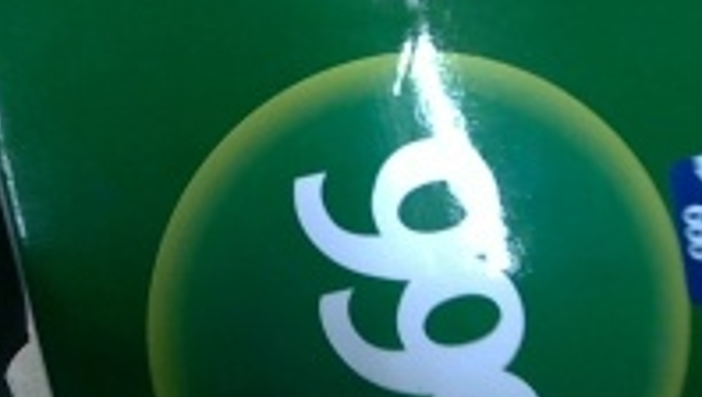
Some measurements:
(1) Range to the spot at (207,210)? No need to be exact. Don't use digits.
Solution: eight centimetres
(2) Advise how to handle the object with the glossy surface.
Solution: Grip it gently to avoid denting it
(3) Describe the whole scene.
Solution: A glossy green surface, likely product packaging, fills most of the view. It has a yellow-green ring with large white lettering turned sideways inside it, and a bright streak of glare crosses the letters. Part of a blue patch with white markings shows at the right edge, and a dark area with something pale is at the lower left.
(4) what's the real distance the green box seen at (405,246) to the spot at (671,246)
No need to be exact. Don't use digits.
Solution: three centimetres
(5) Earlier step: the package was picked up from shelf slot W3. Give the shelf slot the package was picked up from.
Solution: W3
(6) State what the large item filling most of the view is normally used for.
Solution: Probably packaging for a product
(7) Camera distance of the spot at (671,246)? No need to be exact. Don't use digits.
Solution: eight centimetres
